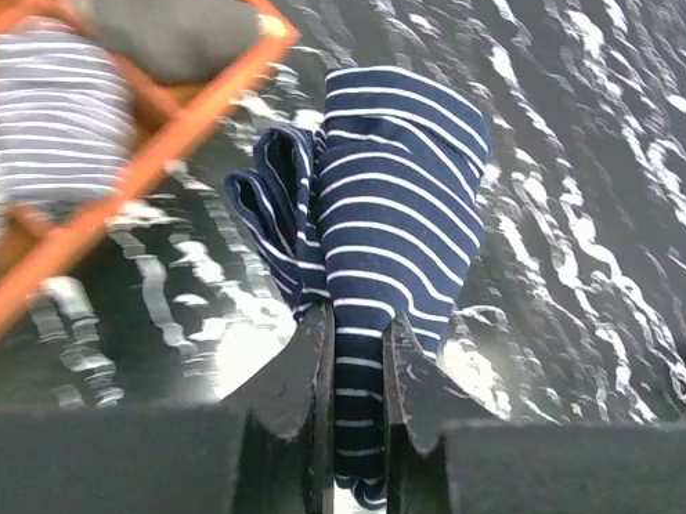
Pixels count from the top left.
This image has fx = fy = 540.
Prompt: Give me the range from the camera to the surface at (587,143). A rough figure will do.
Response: 19 inches

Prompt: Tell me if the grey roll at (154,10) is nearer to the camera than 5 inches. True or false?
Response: False

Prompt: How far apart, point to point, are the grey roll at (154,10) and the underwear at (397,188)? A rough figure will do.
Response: 8 inches

